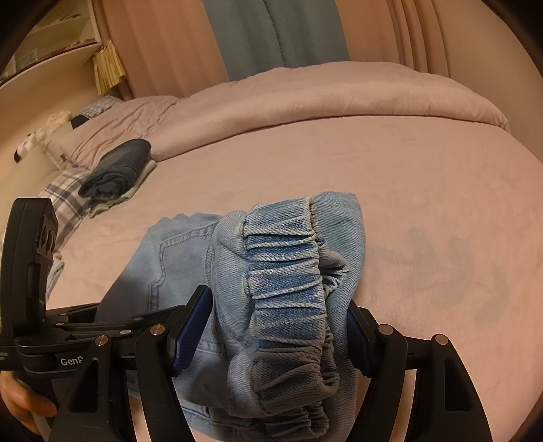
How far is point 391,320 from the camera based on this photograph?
13.4 centimetres

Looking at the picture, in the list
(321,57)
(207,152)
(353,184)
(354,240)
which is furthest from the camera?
(321,57)

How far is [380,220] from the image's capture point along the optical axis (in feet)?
0.68

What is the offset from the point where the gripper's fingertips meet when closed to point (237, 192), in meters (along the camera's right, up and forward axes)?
(-0.053, 0.096, 0.195)

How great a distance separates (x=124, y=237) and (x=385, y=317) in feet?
1.39

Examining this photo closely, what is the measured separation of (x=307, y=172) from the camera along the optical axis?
1.025ft

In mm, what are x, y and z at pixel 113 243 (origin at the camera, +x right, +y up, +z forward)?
(-311, -26, 332)

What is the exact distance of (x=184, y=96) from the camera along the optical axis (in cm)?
110.2

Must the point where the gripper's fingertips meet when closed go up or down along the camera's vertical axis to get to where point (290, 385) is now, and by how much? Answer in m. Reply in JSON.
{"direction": "down", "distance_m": 0.029}

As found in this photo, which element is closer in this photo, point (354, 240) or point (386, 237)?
point (354, 240)

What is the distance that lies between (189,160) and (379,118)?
494 millimetres

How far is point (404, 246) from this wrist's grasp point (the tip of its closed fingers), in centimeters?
13.9

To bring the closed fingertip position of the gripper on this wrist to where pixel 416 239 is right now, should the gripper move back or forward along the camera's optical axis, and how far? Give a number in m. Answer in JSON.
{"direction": "forward", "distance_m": 0.047}

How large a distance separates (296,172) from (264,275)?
10.10 inches

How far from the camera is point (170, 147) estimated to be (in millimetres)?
558

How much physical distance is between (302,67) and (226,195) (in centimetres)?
94.7

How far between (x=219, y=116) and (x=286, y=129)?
0.20 metres

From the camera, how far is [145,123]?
80.1 centimetres

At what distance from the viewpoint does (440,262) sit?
150 millimetres

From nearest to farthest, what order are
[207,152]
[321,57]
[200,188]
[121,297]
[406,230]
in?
1. [121,297]
2. [406,230]
3. [200,188]
4. [207,152]
5. [321,57]

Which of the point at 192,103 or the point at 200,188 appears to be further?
the point at 192,103

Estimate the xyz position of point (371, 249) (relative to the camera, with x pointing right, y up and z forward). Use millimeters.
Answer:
(96, -18, 186)

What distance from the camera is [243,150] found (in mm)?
442

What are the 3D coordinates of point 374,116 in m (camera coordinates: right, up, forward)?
(0.254, 0.283, 0.420)

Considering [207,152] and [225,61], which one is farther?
[225,61]

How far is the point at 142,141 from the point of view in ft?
1.76

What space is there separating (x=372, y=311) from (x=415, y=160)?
26.3 centimetres
